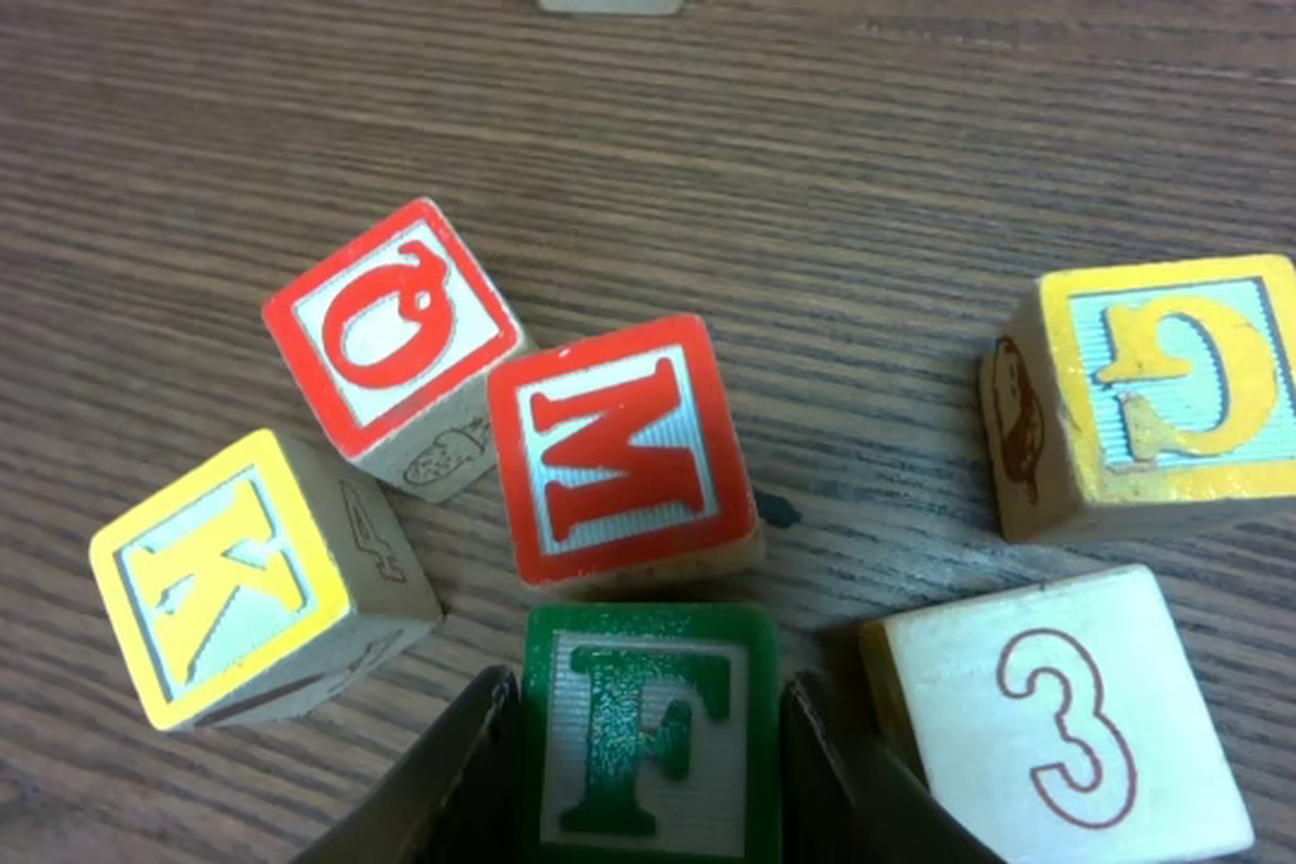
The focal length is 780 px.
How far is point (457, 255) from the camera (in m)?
0.108
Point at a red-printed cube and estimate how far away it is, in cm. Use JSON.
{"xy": [632, 505], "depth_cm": 9.5}
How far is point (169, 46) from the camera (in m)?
0.171
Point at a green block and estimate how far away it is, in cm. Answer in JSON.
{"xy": [651, 673], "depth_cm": 9.0}
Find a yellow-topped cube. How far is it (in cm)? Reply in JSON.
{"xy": [267, 596], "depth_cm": 9.8}
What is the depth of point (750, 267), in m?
0.136
